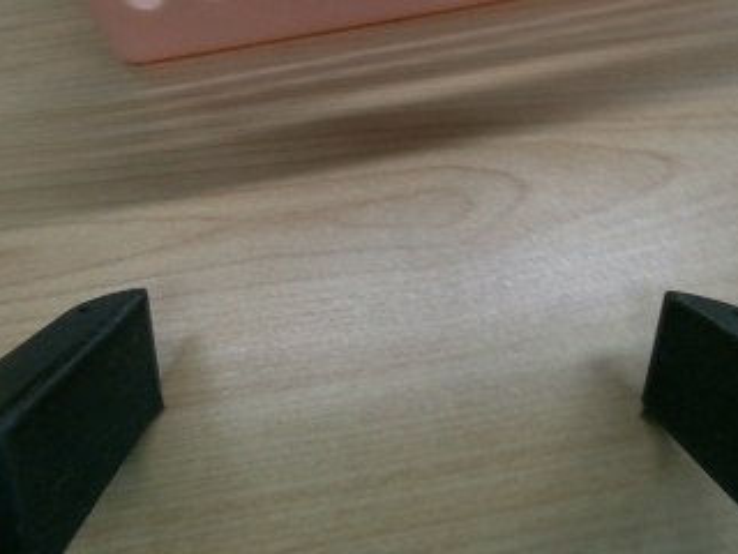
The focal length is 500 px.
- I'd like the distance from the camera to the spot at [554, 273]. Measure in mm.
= 107
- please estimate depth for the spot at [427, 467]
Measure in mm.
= 92
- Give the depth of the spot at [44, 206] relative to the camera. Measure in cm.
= 11.2
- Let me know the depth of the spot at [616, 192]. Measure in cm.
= 11.6
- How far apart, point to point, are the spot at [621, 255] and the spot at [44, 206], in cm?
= 12.9
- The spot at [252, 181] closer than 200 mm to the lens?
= Yes
